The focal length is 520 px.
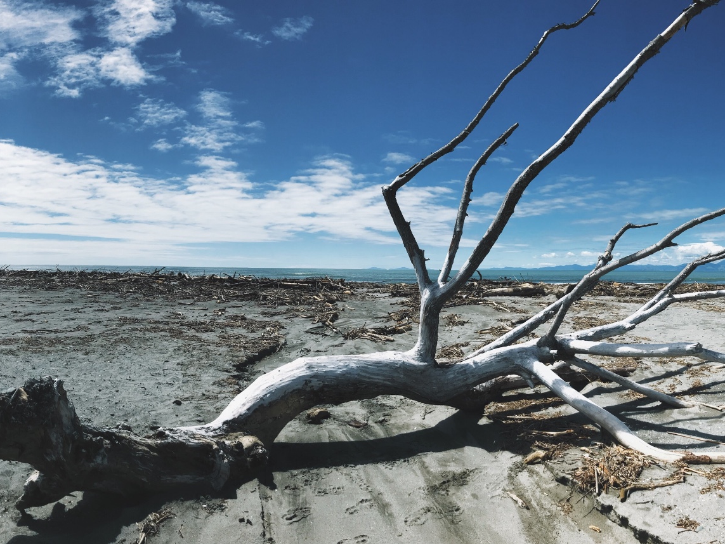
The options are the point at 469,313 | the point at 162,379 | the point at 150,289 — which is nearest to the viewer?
the point at 162,379

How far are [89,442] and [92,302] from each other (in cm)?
1024

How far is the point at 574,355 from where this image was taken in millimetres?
4402

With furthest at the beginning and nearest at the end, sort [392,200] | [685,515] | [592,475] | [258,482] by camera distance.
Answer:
[392,200] → [258,482] → [592,475] → [685,515]

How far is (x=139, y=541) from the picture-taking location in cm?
296

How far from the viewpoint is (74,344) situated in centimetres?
752

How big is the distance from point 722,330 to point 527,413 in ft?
15.1

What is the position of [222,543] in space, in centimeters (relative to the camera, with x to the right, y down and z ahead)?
(-71, 145, 295)

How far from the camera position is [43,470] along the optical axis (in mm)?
3072

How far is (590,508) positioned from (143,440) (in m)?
2.67

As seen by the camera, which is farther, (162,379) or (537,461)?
(162,379)

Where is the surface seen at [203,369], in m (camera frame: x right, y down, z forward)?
(-1.73, 1.11, 6.36)

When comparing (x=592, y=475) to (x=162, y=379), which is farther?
(x=162, y=379)

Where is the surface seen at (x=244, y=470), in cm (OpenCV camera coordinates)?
(-74, 132, 364)

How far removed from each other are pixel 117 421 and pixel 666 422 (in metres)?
4.50

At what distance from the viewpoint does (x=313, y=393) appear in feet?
13.4

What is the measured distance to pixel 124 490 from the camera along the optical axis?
3316 millimetres

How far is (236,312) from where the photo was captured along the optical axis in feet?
36.6

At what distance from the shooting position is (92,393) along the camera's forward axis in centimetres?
540

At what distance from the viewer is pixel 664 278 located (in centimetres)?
4437

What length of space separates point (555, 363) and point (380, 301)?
8642mm

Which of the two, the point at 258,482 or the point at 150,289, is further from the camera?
the point at 150,289

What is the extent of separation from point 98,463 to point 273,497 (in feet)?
3.19
